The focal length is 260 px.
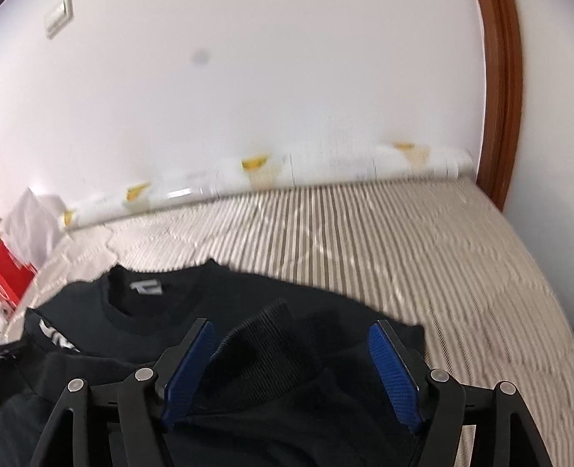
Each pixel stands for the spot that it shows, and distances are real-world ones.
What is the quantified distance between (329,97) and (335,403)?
14.31 inches

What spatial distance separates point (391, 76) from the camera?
30.2 centimetres

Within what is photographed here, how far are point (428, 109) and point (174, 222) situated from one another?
1.426ft

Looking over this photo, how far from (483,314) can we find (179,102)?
1.545 ft

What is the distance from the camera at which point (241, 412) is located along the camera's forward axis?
0.140m

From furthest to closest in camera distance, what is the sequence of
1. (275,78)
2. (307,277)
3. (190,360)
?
(275,78)
(307,277)
(190,360)

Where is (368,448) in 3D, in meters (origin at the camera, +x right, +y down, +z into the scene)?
(0.051, 0.130, 0.112)

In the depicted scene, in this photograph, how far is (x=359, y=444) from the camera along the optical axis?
0.377 ft

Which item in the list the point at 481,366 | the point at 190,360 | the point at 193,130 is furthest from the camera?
the point at 193,130

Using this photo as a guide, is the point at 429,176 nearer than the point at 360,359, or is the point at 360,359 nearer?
the point at 360,359

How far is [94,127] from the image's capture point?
0.352m

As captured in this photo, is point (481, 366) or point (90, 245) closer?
point (481, 366)

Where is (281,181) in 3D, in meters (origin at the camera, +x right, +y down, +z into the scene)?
(-0.008, -0.078, 0.383)

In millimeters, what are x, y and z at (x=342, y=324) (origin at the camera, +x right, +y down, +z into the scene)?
(44, 71, 190)

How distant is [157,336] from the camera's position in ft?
0.679

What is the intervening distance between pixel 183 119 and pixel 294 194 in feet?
0.706

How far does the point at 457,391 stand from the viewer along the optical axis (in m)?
0.056

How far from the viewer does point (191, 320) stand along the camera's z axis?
0.218 m

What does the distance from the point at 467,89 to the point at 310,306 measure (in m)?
0.404

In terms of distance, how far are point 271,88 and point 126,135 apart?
0.865 ft

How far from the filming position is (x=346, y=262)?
0.852ft

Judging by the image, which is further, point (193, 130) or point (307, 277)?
point (193, 130)

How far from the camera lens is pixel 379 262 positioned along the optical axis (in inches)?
9.87
